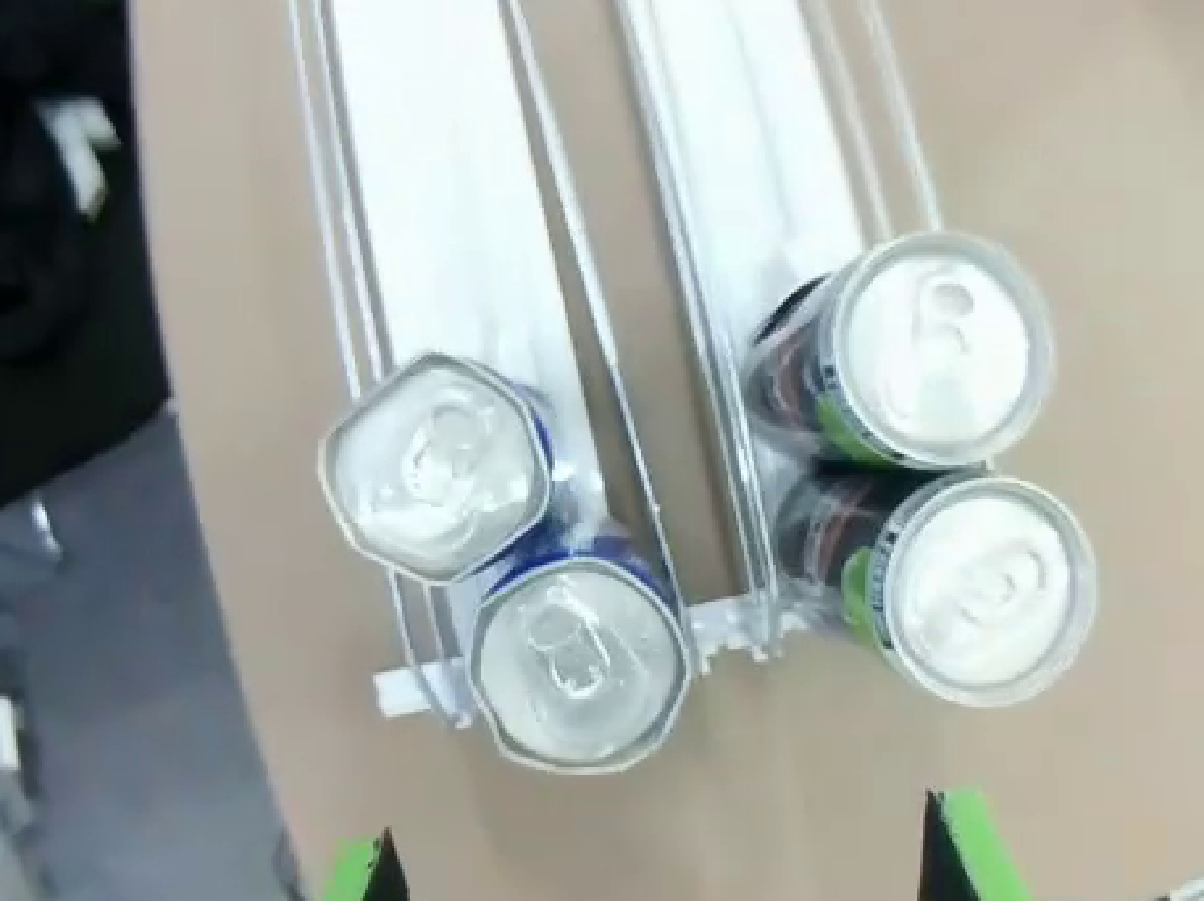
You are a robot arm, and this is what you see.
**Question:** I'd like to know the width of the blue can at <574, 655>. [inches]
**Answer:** 1.9

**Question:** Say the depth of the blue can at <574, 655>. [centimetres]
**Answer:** 21.3

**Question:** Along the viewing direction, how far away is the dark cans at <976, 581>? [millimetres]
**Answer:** 212

